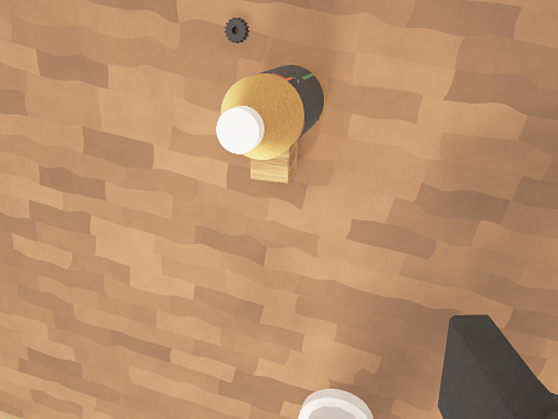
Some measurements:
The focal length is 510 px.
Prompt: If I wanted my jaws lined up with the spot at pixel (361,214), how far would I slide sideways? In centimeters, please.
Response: 11.1 cm right

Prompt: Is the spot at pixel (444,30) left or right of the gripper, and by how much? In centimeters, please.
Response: 16.4 cm right

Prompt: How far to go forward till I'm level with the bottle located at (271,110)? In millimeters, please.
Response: 281 mm

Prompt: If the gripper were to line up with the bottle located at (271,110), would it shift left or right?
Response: right

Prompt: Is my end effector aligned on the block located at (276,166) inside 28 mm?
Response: no

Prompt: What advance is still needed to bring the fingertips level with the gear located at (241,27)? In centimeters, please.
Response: 42.0 cm

